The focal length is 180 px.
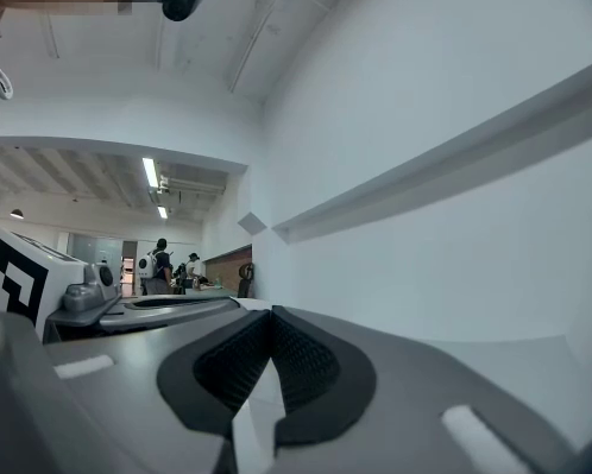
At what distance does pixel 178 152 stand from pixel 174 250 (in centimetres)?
434.8

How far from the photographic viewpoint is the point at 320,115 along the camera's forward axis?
3.464ft

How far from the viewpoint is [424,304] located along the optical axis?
0.694 m

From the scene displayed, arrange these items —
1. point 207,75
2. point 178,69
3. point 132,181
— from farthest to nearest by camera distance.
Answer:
point 132,181, point 207,75, point 178,69

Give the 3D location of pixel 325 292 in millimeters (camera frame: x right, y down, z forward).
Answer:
(205, 391, 1239)

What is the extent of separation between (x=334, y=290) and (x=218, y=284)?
3.344 meters

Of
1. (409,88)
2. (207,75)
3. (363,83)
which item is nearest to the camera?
(409,88)

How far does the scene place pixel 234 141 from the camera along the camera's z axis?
5.284 feet

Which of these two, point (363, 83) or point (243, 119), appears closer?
point (363, 83)

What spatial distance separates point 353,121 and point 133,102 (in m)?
1.950

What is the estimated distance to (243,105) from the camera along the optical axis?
5.706 ft

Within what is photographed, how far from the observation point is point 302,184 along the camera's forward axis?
121.5 cm

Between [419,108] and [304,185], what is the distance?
0.799m

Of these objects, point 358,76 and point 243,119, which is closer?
point 358,76

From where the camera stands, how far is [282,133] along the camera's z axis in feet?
4.853

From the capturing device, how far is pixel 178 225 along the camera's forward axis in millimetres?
4739

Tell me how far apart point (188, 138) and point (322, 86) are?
125.0 centimetres

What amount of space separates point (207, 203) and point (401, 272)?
193.17 inches

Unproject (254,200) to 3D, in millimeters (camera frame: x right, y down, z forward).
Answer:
(-369, -331, 1562)

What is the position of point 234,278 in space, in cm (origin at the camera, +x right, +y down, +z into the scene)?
(-104.7, 73.5, 297.9)

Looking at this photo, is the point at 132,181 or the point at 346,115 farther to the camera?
the point at 132,181

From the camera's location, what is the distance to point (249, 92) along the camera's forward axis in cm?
172.5

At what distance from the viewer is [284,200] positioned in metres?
1.409
